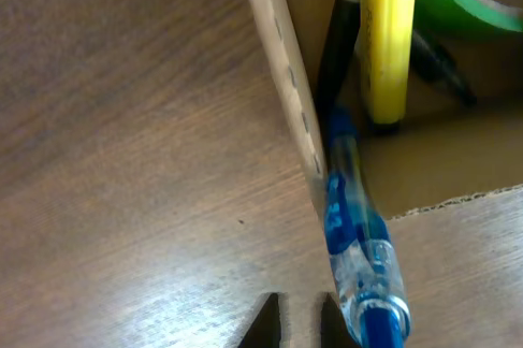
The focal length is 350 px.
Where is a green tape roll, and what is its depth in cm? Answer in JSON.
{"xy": [459, 14], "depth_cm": 12.0}
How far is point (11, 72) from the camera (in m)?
0.173
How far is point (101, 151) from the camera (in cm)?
18.6
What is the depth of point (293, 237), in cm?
20.2
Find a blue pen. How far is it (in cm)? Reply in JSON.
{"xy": [365, 270], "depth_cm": 6.1}
